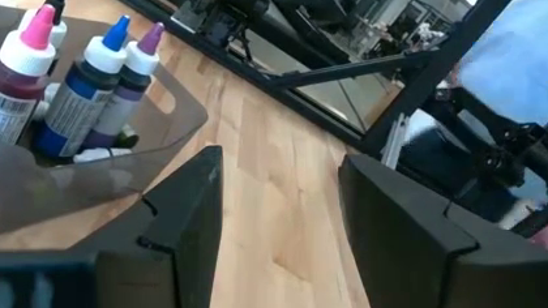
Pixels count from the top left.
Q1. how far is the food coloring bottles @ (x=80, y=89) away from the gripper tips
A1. The gap is 187 mm.

